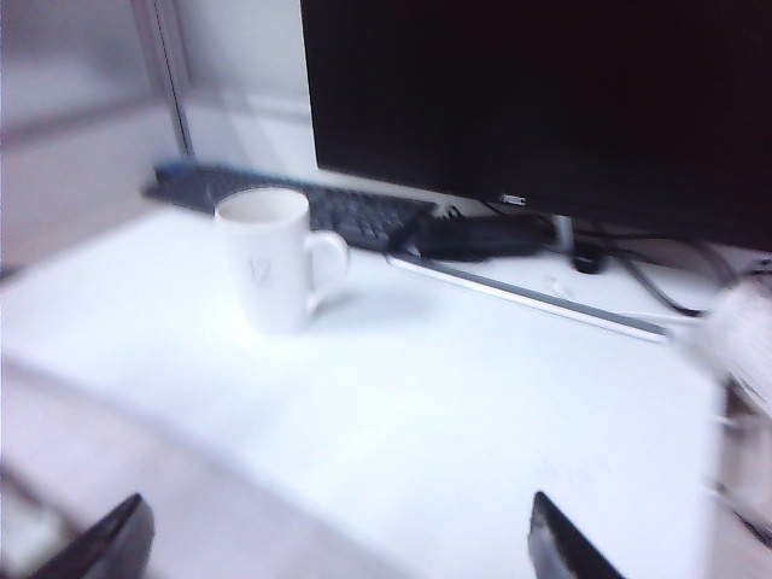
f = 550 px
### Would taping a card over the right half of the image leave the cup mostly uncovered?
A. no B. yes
B.

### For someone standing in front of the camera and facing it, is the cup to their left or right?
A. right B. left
A.

